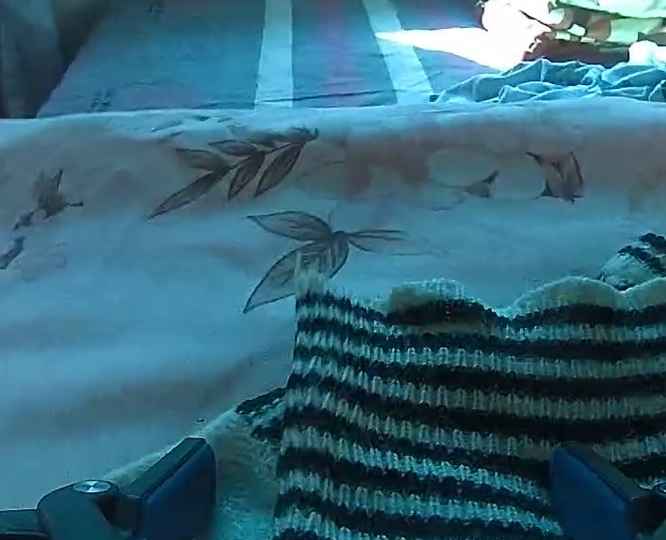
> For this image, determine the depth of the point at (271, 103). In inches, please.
40.0
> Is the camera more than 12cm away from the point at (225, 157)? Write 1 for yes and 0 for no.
1
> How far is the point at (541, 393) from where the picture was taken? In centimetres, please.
16.1
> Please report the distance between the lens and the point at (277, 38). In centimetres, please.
126.3
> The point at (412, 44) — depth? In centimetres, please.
118.4
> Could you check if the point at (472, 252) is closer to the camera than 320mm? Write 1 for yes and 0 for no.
1
